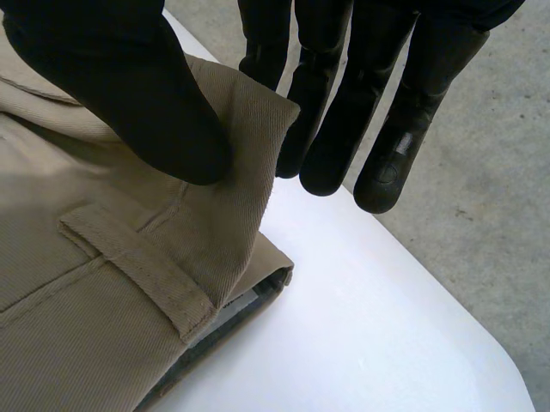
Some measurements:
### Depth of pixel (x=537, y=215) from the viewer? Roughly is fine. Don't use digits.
Five hundred five millimetres

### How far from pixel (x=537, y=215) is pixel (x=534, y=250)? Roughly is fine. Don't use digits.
Fifty-six millimetres

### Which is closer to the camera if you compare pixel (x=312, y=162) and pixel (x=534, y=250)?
Pixel (x=312, y=162)

